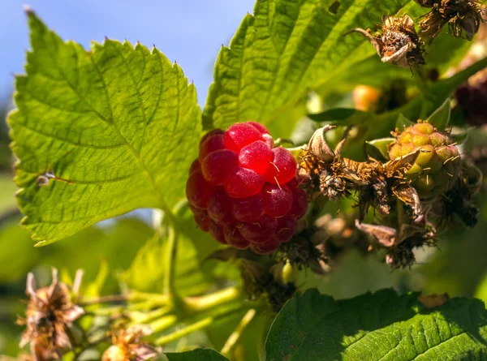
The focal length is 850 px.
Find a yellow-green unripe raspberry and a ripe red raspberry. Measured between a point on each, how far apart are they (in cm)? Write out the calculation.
Yellow-green unripe raspberry: pixel (428, 159), depth ≈ 13.1 cm
Ripe red raspberry: pixel (246, 188), depth ≈ 13.4 cm
Difference across the image ≈ 2.9 cm
Depth difference = 13.4 - 13.1 = 0.3 cm
Total distance = √(difference across the image² + depth difference²) = √(2.9² + 0.3²) = 2.9 cm
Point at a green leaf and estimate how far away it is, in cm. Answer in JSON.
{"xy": [98, 133], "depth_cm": 13.2}
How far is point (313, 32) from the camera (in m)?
0.15
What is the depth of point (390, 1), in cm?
14.3
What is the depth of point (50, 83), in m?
0.12
